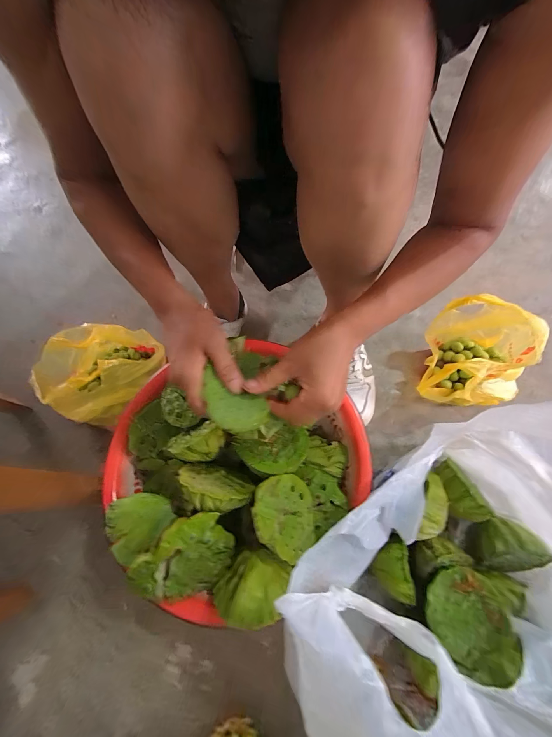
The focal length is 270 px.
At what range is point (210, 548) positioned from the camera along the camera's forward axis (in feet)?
0.951

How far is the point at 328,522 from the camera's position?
0.329 m

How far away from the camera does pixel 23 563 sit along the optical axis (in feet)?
1.286

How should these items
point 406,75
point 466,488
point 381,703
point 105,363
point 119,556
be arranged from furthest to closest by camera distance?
point 105,363 → point 466,488 → point 119,556 → point 381,703 → point 406,75

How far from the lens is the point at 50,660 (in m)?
0.354

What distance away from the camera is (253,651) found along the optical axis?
35.6cm

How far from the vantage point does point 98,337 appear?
45.2 cm

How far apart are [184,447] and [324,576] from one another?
0.203m

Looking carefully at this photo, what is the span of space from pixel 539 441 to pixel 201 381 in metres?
0.398

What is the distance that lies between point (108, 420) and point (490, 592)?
59.0 centimetres

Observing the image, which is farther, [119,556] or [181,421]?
[181,421]

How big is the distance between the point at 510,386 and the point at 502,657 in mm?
352

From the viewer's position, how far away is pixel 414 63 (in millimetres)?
145

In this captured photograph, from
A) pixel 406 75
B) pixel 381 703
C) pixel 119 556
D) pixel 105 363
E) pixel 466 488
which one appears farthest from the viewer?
pixel 105 363

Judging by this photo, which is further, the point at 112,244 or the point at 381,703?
the point at 112,244

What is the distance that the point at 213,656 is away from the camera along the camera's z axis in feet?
1.168

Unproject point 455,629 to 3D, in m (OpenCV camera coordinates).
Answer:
(0.217, 0.316, 0.323)

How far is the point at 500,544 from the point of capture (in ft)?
1.188

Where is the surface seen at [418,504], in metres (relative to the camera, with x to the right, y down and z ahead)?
(0.149, 0.142, 0.278)

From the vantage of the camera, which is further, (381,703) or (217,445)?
(217,445)

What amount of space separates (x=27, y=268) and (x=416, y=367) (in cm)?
91.7

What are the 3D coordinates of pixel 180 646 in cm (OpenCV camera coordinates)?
(-13.0, 37.7, 36.2)

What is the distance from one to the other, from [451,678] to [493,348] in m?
0.498
